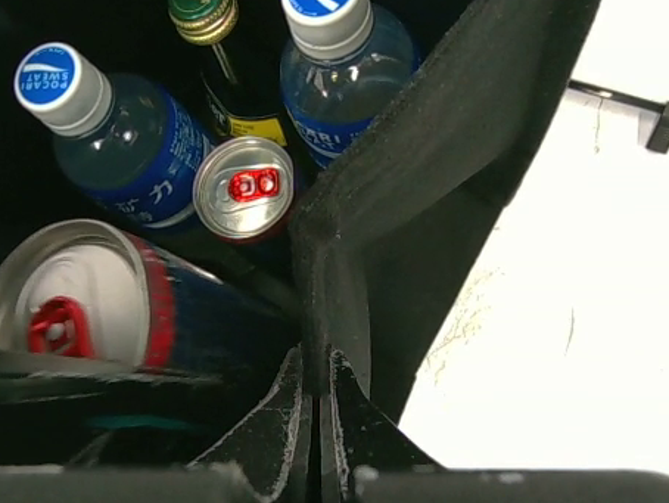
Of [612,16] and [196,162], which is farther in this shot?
[612,16]

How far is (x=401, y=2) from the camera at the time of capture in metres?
0.246

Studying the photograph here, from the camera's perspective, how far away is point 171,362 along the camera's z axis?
4.84 inches

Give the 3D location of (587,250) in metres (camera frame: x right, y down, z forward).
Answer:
(0.160, -0.001, 0.367)

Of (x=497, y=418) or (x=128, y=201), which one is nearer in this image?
(x=128, y=201)

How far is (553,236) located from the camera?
1.226 feet

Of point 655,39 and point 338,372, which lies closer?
point 338,372

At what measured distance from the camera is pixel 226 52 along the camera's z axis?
26.8cm

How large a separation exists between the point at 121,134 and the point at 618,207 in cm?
29.9

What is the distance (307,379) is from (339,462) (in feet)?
0.139

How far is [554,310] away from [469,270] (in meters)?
0.058

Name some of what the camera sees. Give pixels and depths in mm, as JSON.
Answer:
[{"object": "dark green-capped bottle", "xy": [199, 6], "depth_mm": 246}, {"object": "small can", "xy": [243, 186], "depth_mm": 277}]

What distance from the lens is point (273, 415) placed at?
0.321ft

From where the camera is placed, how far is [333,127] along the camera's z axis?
250mm

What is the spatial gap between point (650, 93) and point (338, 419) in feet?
1.147

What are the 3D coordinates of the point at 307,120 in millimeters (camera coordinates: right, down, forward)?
(-12, -57, 255)

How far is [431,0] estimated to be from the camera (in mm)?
242

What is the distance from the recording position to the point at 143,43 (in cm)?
27.6
